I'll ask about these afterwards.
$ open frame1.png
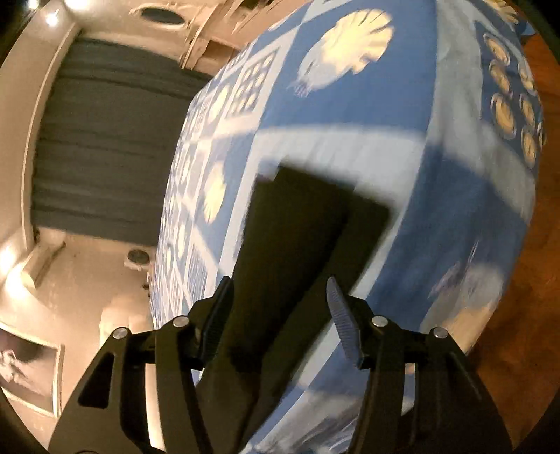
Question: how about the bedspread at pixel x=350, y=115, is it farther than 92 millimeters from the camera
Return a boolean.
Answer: true

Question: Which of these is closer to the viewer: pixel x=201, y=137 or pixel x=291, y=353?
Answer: pixel x=291, y=353

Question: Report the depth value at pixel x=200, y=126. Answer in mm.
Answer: 667

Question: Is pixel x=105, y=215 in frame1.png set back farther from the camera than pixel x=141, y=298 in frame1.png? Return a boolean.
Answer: true

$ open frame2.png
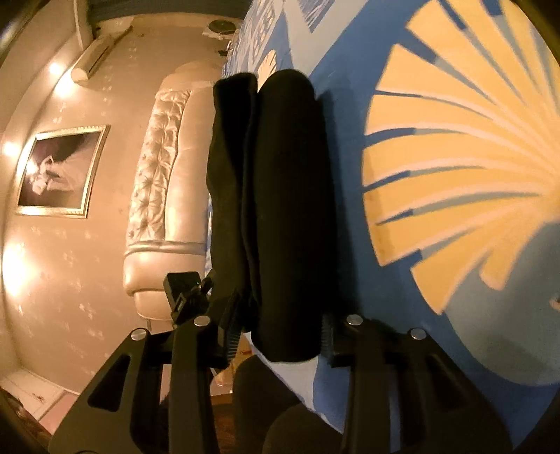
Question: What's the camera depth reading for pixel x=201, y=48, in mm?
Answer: 1654

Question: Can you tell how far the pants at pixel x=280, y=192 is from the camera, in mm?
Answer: 97

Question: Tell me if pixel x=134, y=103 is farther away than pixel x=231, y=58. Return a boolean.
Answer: true

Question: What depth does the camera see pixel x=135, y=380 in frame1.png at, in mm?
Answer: 46

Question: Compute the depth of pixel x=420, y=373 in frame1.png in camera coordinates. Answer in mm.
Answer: 46

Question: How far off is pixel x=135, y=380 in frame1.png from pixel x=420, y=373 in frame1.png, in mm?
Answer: 95

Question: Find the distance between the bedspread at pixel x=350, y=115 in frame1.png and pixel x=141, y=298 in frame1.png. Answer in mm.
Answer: 2364

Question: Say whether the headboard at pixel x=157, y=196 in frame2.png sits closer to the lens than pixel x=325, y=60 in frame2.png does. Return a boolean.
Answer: false

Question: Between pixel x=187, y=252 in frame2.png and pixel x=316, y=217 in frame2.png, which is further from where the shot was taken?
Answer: pixel x=187, y=252 in frame2.png

